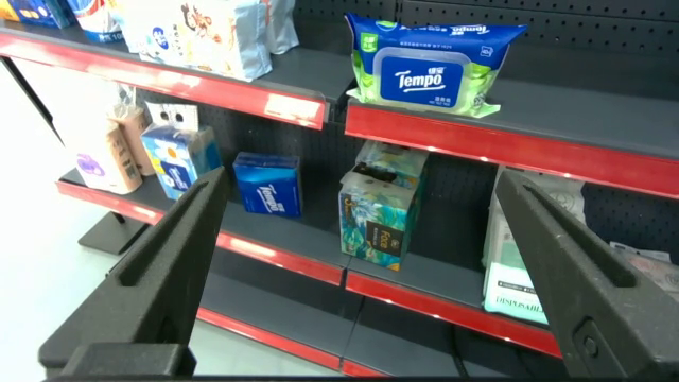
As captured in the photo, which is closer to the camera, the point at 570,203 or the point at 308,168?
the point at 570,203

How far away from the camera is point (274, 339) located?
1047 mm

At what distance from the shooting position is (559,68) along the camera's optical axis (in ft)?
1.744

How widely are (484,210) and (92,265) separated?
187.1 cm

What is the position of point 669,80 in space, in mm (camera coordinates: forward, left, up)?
(499, -486, 170)

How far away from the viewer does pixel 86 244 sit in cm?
185.3

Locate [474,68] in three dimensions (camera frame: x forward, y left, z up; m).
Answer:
(0.391, -0.156, 0.145)

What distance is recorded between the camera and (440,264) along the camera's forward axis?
742 mm

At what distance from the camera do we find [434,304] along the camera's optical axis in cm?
67.8

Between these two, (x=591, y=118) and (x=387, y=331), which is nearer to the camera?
(x=591, y=118)

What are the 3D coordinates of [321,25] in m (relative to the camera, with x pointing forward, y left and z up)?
(0.678, 0.030, 0.334)

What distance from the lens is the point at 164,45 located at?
1.709 feet

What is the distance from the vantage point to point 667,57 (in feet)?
1.785

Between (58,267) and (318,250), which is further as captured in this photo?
(58,267)

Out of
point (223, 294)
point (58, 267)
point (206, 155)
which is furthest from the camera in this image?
point (58, 267)

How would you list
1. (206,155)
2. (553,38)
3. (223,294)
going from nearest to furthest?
(553,38)
(206,155)
(223,294)

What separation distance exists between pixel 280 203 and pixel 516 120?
1.822 ft

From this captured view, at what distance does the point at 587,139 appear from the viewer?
0.385m

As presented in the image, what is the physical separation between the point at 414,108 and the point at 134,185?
0.883 metres

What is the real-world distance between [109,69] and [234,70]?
0.910ft

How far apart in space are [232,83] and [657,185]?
1.787 feet

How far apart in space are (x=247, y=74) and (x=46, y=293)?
1809 millimetres

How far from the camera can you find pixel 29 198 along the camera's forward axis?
1.679 meters
